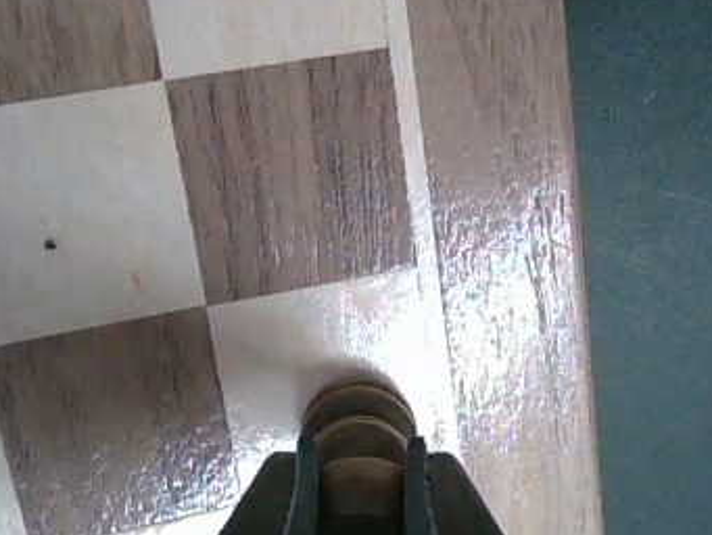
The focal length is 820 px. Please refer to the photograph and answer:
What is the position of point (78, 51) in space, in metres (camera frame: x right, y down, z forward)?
(-0.035, -0.027, 0.100)

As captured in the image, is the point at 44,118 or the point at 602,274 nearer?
the point at 44,118

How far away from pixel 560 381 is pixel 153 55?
0.248 feet

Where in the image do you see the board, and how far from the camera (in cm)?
[493, 82], 11.2 cm

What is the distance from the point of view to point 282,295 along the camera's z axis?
4.48 inches

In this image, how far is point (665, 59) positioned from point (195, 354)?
0.308ft

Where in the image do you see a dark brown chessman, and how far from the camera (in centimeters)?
(360,427), 10.7 centimeters

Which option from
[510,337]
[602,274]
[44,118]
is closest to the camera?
[44,118]

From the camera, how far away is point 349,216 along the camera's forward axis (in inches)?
4.43

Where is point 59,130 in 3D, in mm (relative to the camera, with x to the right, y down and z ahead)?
(-37, -17, 102)

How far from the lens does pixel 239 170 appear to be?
108mm

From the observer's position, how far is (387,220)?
11.4cm

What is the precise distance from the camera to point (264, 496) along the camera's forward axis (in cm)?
8.0

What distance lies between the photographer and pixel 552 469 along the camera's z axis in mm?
130

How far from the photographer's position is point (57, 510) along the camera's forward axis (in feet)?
0.380

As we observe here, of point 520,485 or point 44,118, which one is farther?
point 520,485

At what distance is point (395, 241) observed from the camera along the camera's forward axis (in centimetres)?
11.5

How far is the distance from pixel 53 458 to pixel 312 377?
37mm
